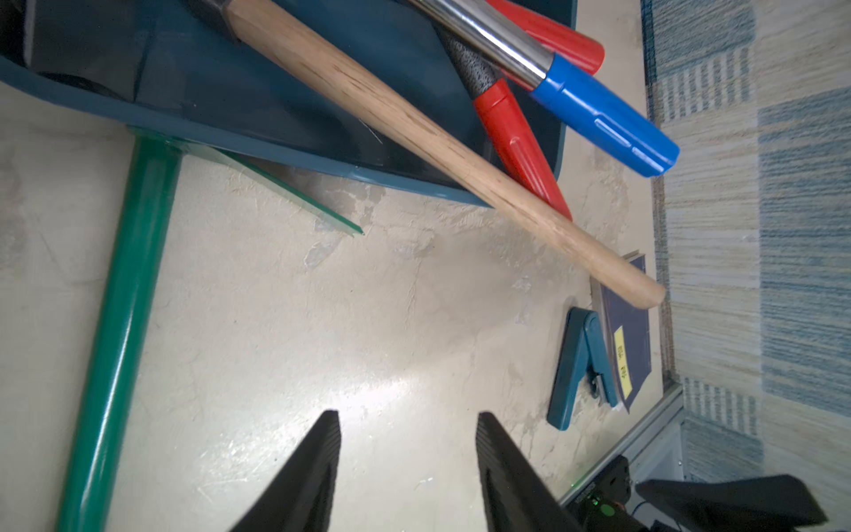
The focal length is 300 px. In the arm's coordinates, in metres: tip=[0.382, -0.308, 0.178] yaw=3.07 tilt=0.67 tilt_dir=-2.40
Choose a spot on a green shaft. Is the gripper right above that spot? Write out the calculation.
Green shaft: at (155, 165)
Spot straight below the gripper: (314, 326)
Gap right in the picture ≈ -0.094 m
Gap up in the picture ≈ 0.102 m
Picture right, in the arm's axes = (cos(yaw), sin(yaw)) = (cos(3.07), sin(3.07)) = (-0.997, 0.072)
Picture up, in the arm's axes = (-sin(yaw), cos(yaw)) = (-0.072, -0.997)
Move = gap right × picture right + gap up × picture up = -0.094 × (-0.997, 0.072) + 0.102 × (-0.072, -0.997) = (0.086, -0.108) m
New position = tip + move = (0.382, -0.308) + (0.086, -0.108) = (0.468, -0.416) m
Length of the move = √(0.086² + (-0.108)²) = 0.138 m
Lined up (within 0.02 m)? 0.138 ≥ 0.02, so no
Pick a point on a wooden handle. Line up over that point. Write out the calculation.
Wooden handle: at (267, 28)
Spot straight below the gripper: (314, 326)
Gap right in the picture ≈ -0.037 m
Gap up in the picture ≈ 0.176 m
Picture right, in the arm's axes = (cos(yaw), sin(yaw)) = (cos(3.07), sin(3.07)) = (-0.997, 0.072)
Picture up, in the arm's axes = (-sin(yaw), cos(yaw)) = (-0.072, -0.997)
Move = gap right × picture right + gap up × picture up = -0.037 × (-0.997, 0.072) + 0.176 × (-0.072, -0.997) = (0.024, -0.178) m
New position = tip + move = (0.382, -0.308) + (0.024, -0.178) = (0.406, -0.486) m
Length of the move = √(0.024² + (-0.178)²) = 0.180 m
Lined up before the move (within 0.02 m)? 0.180 ≥ 0.02, so no
